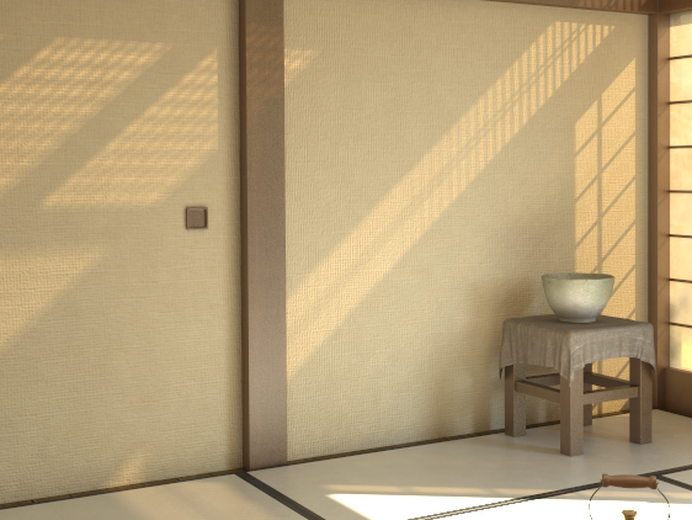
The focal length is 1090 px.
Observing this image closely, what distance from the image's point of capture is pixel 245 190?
4.93 metres

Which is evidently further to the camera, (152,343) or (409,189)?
(409,189)

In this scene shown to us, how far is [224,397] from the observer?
5022mm

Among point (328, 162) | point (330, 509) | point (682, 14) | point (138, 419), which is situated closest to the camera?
point (330, 509)

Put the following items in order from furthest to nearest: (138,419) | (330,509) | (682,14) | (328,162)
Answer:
(682,14) > (328,162) > (138,419) > (330,509)

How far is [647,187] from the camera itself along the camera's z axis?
616 cm

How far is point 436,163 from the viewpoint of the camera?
5.48 m

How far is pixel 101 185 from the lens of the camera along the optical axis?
4.68 metres

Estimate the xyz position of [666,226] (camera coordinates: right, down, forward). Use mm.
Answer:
(1819, -192, 6152)

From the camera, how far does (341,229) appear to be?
5.24m

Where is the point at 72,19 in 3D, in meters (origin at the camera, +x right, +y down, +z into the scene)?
(-1.15, -1.01, 4.57)

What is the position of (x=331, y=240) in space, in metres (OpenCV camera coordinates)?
(-0.07, -0.09, 5.22)

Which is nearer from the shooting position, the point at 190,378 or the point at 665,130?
the point at 190,378

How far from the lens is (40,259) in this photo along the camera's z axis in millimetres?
4581

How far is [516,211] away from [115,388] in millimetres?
2273

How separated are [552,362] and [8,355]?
2473 mm

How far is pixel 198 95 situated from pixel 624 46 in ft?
8.35

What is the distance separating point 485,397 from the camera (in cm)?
571

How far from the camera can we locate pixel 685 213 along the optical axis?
6053 millimetres

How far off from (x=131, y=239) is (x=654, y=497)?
8.05 feet

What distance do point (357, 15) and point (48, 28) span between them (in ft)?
4.84

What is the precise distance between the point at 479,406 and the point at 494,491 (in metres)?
1.09

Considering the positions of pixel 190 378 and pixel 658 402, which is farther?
pixel 658 402
